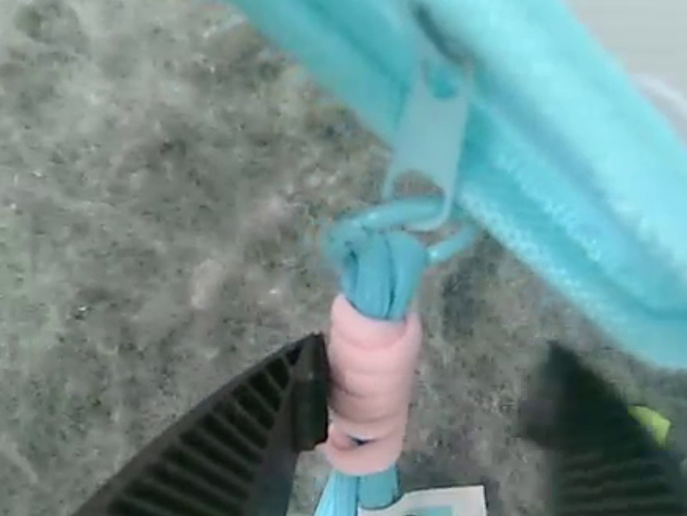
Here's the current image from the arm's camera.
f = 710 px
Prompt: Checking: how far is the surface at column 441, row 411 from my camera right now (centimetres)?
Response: About 14.9 centimetres

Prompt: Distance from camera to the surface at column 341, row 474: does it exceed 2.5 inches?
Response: Yes

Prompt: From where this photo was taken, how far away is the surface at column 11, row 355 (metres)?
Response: About 0.153 metres

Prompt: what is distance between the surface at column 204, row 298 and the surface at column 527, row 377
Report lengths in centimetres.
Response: About 7.0 centimetres

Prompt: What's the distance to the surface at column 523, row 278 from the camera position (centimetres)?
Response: About 14.9 centimetres

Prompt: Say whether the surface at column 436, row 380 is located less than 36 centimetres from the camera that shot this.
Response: Yes

